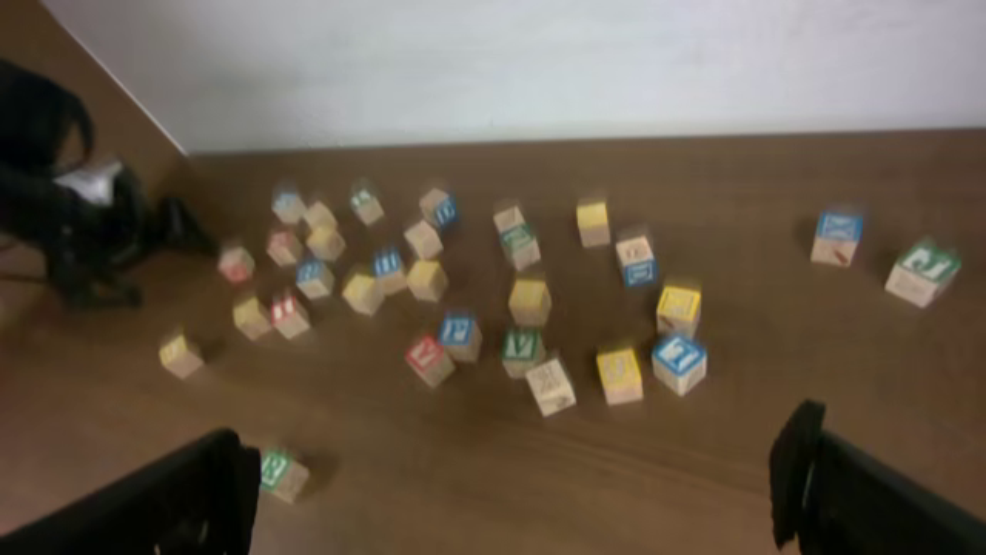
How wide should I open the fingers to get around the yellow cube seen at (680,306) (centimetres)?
3.3 cm

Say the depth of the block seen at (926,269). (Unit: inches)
15.2 in

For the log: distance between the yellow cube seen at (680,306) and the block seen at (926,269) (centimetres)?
18.5 cm

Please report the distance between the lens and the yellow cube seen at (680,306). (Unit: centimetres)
42.5 cm

